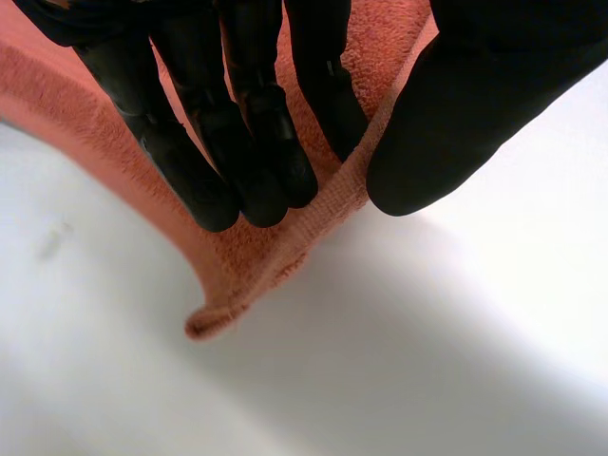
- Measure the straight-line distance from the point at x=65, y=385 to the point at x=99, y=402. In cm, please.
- 2.1 centimeters
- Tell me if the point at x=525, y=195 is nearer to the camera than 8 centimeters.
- no
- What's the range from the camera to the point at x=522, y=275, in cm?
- 18.2 centimeters
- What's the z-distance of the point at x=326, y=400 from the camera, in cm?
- 17.5 centimeters
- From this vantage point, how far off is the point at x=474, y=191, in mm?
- 195 millimeters
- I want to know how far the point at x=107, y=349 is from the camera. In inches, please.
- 7.6 inches
